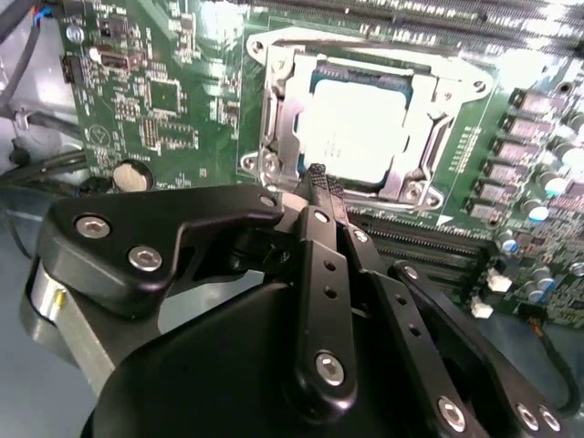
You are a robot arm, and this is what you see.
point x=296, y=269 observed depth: 0.09 m
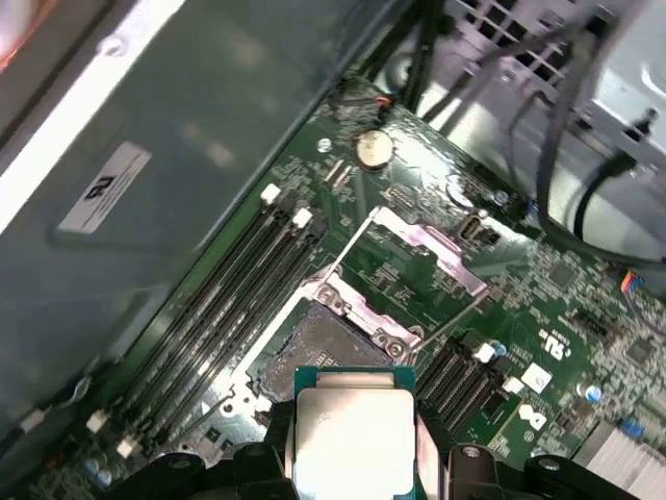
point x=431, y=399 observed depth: 0.22 m
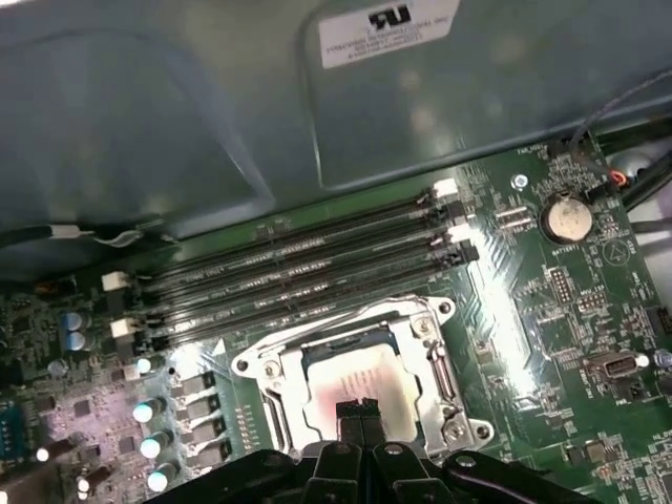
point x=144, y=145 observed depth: 0.11 m
